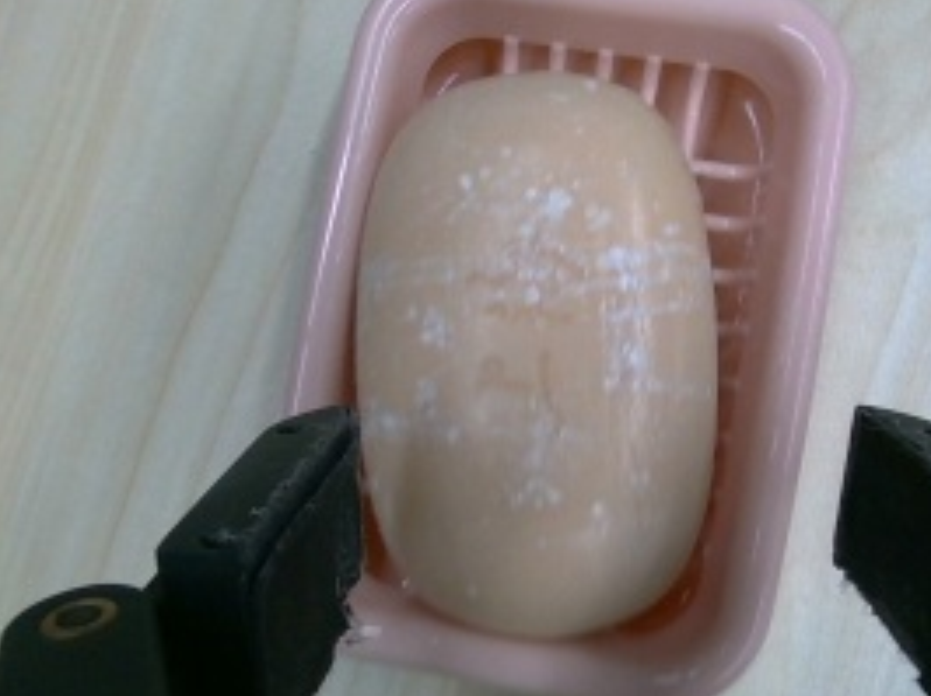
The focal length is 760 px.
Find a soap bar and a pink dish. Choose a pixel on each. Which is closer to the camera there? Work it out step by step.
Soap bar: at (533, 281), depth ≈ 11.2 cm
Pink dish: at (729, 57), depth ≈ 13.2 cm
Comparison: 11.2 < 13.2
Closer: soap bar
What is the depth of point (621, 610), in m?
0.120
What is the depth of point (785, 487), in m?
0.122
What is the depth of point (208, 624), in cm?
6.7
